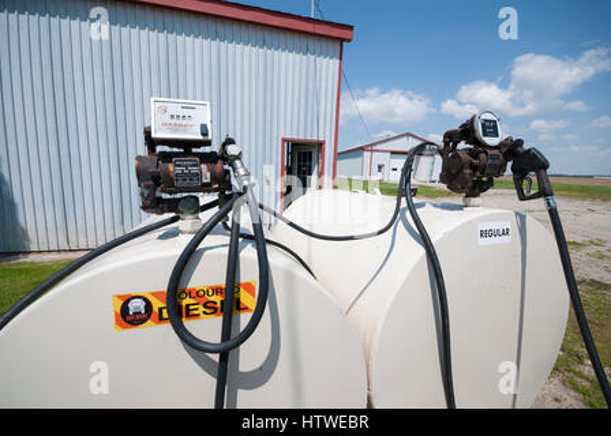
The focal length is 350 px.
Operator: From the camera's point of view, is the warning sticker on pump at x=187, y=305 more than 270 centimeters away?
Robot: No
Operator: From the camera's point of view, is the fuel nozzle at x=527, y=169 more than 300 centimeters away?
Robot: No
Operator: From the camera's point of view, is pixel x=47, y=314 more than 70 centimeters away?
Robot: Yes
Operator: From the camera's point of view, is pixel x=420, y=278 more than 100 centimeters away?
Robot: Yes
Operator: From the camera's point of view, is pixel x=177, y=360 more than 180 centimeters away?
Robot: No
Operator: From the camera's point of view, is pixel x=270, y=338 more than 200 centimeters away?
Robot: No
